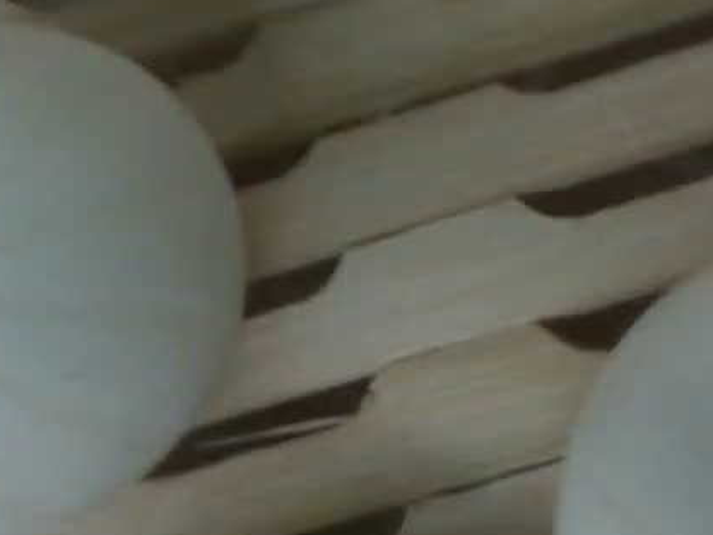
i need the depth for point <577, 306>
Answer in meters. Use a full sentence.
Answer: From the viewpoint of this photo, point <577, 306> is 0.157 meters away.
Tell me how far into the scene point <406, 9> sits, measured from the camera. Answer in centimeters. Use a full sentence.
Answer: In this image, the depth of point <406, 9> is roughly 16.9 centimeters.
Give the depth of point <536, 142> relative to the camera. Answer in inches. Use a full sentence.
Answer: From the viewpoint of this photo, point <536, 142> is 6.4 inches away.
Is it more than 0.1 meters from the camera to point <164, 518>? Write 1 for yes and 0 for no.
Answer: 1
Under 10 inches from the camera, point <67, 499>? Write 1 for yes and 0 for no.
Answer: 1
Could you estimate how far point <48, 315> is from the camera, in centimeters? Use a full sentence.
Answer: Point <48, 315> appears at a camera distance of 14.3 centimeters.
